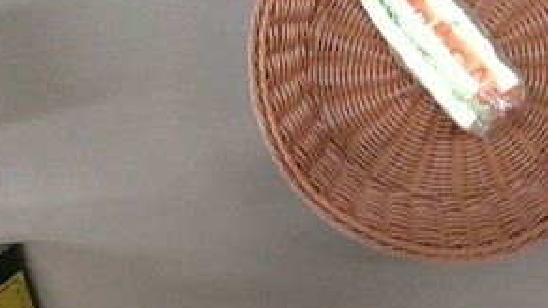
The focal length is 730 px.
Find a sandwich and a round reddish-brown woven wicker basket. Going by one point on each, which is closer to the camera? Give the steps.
Sandwich: pixel (438, 44), depth ≈ 47.2 cm
Round reddish-brown woven wicker basket: pixel (338, 149), depth ≈ 58.7 cm
Depths: 47.2 < 58.7
Closer to the camera: sandwich
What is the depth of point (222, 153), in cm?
61.1
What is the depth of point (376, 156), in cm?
58.9
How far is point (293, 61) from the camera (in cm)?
55.5
